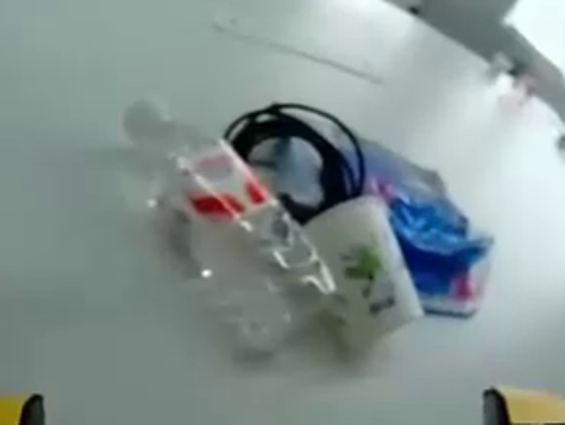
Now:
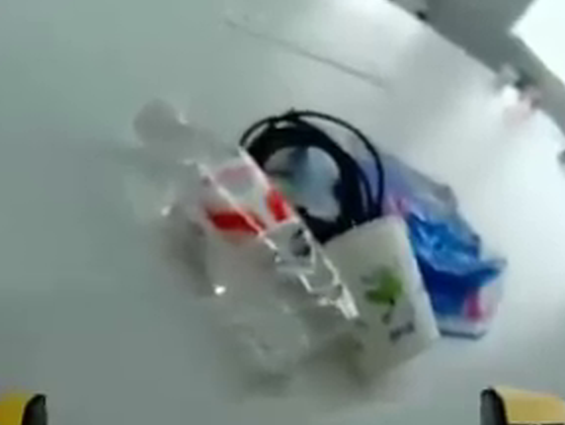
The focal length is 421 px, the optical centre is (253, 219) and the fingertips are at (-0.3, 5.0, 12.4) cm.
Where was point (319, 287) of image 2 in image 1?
[296, 264]
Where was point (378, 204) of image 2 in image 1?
[359, 187]
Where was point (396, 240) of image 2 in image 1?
[373, 218]
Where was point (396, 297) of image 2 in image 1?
[375, 273]
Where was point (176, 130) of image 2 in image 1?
[160, 127]
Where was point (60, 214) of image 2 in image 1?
[54, 211]
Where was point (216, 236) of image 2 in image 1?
[199, 222]
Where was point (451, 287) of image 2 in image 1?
[438, 267]
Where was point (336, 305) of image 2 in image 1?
[313, 280]
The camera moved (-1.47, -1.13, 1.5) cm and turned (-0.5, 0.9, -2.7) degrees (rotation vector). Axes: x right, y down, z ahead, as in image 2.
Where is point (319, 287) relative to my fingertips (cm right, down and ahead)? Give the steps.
Match in image 1: (296, 264)
Lens distortion: small
Without the rotation = (296, 264) rotated by (0.5, -0.9, 2.7) degrees = (287, 262)
Shift in x = 287 − 319 = -32 px
Pixels from centre = 287 − 253 = 34 px
Depth = (focal length × move right − pixels from centre × move ahead) ÷ shift = (421 × (-1.47) − 34 × 1.5) ÷ (-32) = (-618.87 − 51) ÷ (-32) = -669.87 ÷ (-32) = 20.9 cm
Right of the camera = (x − centre x) × depth ÷ focal length = (319 − 253) × 20.9 ÷ 421 = 3.3 cm
Down from the camera = (y − centre y) × depth ÷ focal length = (287 − 219) × 20.9 ÷ 421 = 3.4 cm
From the fingertips = (right, down, depth) − fingertips = (3.3, 3.4, 20.9) − (-0.3, 5.0, 12.4) = (3.6, -1.6, 8.5) cm
Would closing now pinch that exact spot? no
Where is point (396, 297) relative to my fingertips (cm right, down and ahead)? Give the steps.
Match in image 1: (375, 273)
Lens distortion: too large to triangulate
Estimated depth ≈ 22.4 cm
Right of the camera ≈ 8.0 cm
Down from the camera ≈ 4.4 cm
From the fingertips = (right, down, depth) − fingertips = (8.0, 4.4, 22.4) − (-0.3, 5.0, 12.4) = (8.3, -0.6, 10.0) cm
Would closing now pinch that exact spot? no
